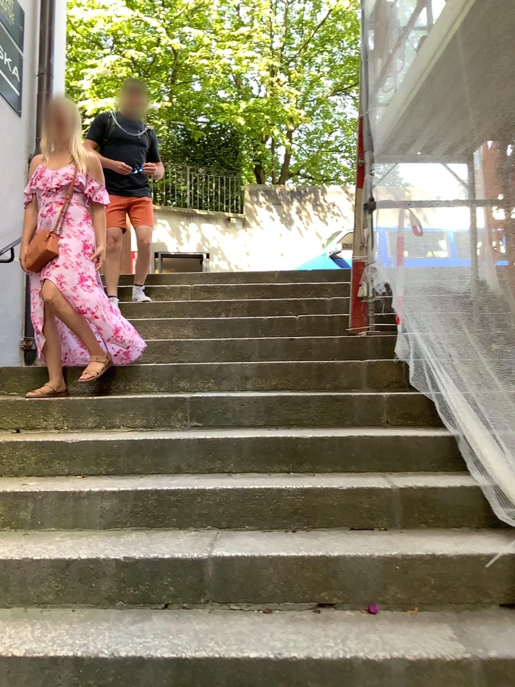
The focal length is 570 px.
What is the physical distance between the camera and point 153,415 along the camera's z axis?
2.97m

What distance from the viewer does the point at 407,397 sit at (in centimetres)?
303

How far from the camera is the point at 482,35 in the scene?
2.14 metres

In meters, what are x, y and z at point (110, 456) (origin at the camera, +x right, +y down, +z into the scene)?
(-0.69, 0.53, 2.65)

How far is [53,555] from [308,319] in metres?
2.50

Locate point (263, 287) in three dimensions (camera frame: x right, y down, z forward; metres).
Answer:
(0.04, -0.44, 4.68)

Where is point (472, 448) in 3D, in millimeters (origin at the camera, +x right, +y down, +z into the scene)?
(846, 422, 2268)

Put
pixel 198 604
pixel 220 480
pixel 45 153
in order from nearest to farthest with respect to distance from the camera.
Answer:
pixel 198 604 < pixel 220 480 < pixel 45 153

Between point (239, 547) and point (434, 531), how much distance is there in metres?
0.72

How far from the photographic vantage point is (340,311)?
414 cm

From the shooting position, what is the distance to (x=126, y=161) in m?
4.26

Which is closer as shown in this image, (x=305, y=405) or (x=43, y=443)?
(x=43, y=443)

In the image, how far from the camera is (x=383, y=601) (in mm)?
1903

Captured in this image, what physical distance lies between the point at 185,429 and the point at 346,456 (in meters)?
0.81

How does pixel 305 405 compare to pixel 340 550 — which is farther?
pixel 305 405

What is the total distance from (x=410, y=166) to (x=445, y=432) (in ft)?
4.56

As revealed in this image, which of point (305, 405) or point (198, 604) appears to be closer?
point (198, 604)

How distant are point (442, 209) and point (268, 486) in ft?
4.75

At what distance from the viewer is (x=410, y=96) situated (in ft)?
9.90

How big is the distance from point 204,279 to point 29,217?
1810mm

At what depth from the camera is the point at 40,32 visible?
157 inches

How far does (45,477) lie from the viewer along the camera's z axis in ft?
8.14

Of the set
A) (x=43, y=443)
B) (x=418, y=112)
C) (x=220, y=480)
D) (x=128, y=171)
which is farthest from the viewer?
(x=128, y=171)
